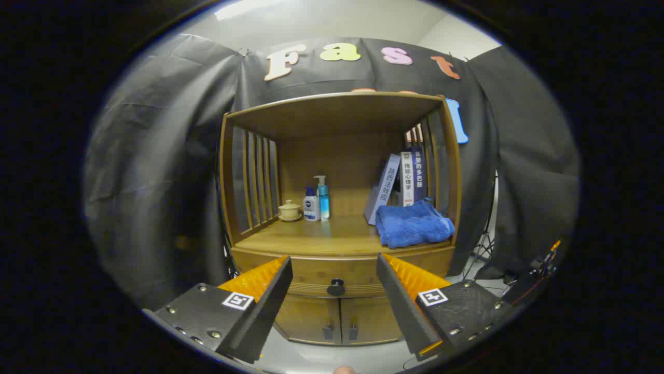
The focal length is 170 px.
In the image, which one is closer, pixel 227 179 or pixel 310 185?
pixel 227 179

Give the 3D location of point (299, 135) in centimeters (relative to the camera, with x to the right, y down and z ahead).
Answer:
(-14.2, -25.5, 60.8)

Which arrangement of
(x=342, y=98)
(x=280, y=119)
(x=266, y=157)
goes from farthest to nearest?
(x=266, y=157)
(x=280, y=119)
(x=342, y=98)

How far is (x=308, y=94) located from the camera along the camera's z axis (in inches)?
26.20

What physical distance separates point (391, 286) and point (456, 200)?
11.69 inches

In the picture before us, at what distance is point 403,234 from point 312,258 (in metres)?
0.196

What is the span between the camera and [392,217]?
1.229 feet

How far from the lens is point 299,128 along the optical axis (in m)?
0.521

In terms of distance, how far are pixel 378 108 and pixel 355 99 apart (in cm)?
7.7

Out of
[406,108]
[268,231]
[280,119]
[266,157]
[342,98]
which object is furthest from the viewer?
[266,157]

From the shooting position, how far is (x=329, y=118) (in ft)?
1.473

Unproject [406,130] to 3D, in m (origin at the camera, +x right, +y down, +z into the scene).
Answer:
(0.269, -0.277, 0.570)

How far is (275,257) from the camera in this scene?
336 mm

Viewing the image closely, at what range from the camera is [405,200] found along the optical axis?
0.483 metres

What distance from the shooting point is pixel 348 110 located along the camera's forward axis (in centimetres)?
39.3

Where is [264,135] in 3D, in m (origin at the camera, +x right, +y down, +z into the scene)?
(-0.262, -0.243, 0.551)

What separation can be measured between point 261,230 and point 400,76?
1.003m

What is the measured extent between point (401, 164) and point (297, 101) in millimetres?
351

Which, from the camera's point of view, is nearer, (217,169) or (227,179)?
(227,179)

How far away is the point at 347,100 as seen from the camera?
1.079 ft

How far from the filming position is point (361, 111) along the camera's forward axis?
400mm

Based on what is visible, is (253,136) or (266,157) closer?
(253,136)

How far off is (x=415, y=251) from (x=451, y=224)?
104 millimetres
